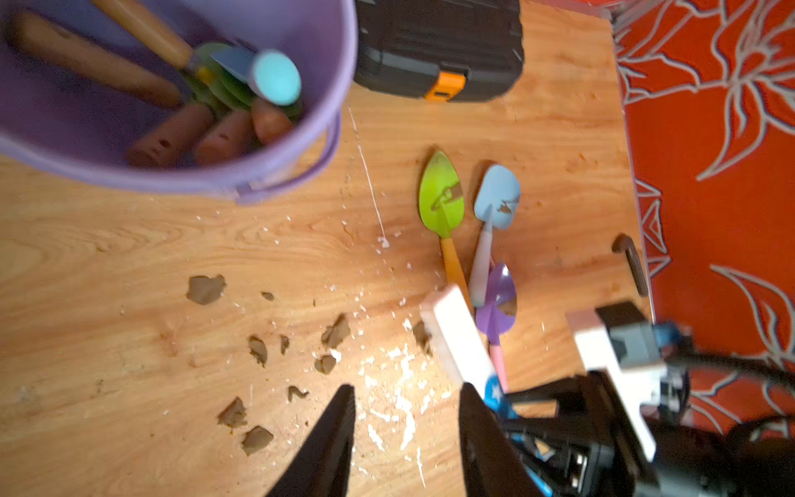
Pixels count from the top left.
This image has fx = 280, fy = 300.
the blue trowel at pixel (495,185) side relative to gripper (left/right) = right
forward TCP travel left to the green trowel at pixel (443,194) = 12 inches
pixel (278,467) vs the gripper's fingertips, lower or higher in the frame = lower
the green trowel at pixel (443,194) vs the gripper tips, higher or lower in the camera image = higher
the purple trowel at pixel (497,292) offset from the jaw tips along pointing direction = 11 inches
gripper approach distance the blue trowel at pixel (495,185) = 14 inches
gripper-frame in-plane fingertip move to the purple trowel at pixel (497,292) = right: 6 inches / down: 6 inches
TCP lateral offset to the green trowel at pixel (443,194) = right: 2 inches
